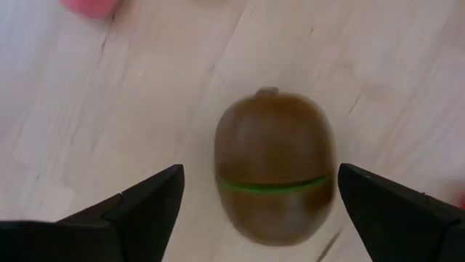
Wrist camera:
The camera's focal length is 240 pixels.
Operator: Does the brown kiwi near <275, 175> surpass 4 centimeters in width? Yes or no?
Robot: Yes.
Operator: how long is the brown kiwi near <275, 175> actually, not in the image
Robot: Around 7.5 centimeters.
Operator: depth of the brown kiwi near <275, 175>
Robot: Around 8.8 centimeters.
